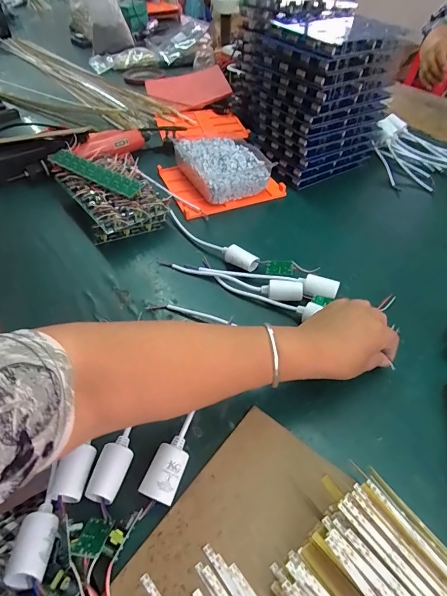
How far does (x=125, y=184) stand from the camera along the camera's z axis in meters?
0.539

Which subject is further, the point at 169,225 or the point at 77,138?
the point at 77,138

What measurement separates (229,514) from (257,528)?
0.99 inches

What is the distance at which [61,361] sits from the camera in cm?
22.6

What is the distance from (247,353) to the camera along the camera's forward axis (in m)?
0.296

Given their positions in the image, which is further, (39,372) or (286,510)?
(286,510)

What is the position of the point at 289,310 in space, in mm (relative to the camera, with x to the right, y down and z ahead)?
(84, 16, 442)

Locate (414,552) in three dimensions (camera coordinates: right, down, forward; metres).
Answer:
(0.136, 0.182, 0.250)

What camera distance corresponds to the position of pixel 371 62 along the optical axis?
55.7 centimetres

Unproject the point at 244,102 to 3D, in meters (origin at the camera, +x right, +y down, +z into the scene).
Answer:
(0.049, -0.453, 0.810)

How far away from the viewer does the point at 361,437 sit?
34.8cm

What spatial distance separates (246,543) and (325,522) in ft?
0.221

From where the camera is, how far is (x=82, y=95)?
962 millimetres

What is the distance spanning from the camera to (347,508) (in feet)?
0.861

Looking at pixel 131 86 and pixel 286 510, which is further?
pixel 131 86

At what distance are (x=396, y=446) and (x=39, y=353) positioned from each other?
33.0cm

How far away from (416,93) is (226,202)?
0.718 m

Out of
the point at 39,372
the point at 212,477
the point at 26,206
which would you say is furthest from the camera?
the point at 26,206

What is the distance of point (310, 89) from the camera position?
546 millimetres

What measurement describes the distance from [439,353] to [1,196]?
72.9cm

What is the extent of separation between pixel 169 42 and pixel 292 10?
700 millimetres

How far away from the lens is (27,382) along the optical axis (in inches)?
8.00

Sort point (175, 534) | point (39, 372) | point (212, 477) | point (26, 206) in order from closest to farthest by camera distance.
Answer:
point (39, 372) < point (175, 534) < point (212, 477) < point (26, 206)
